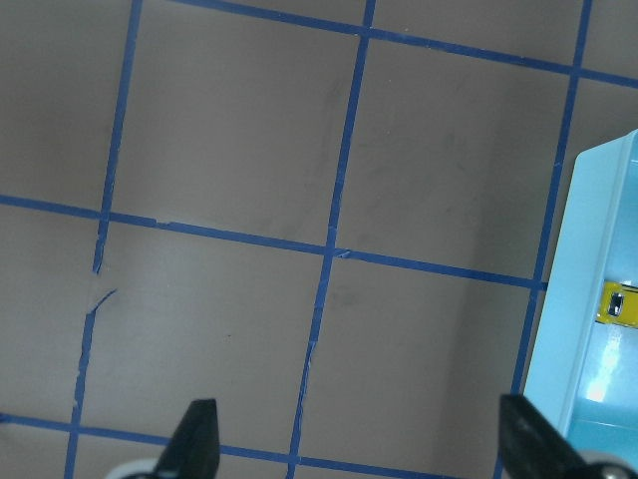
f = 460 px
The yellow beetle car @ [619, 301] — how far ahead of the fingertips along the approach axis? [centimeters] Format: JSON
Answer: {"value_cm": 32.8}
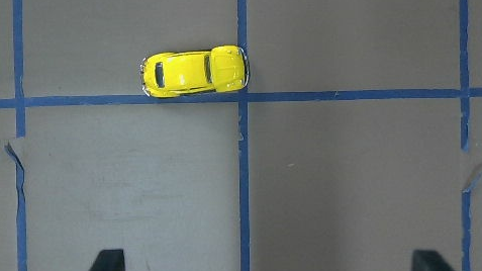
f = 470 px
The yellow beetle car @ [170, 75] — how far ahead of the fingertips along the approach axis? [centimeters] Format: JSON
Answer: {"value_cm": 31.5}
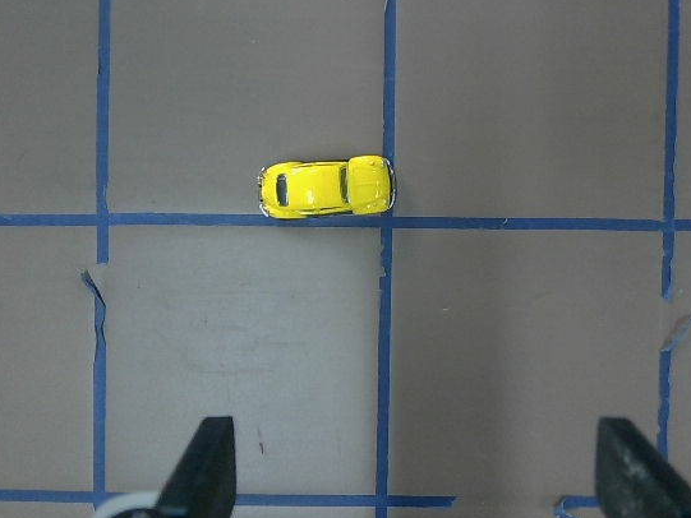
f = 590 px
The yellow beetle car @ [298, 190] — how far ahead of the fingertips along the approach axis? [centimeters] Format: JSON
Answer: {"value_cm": 31.1}
